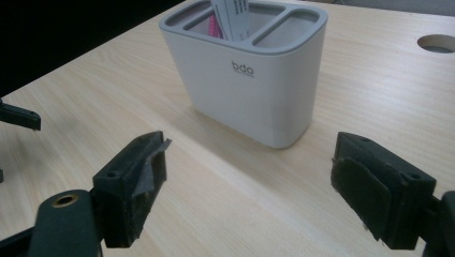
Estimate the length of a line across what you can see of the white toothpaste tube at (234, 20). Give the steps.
Real span ≈ 2.7 cm
Endpoints: (217, 20), (248, 20)
Span in the image = 248 - 217 = 31 px
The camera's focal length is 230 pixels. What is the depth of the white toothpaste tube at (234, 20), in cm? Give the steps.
Depth = focal length * real span / span in the image = 230 * 2.7 / 31 = 20.0 cm
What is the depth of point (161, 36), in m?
0.478
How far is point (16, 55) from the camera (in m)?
0.487
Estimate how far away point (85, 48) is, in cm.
56.4
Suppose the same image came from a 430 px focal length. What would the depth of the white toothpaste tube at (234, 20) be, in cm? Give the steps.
Depth = focal length * real span / span in the image = 430 * 2.7 / 31 = 37.5 cm
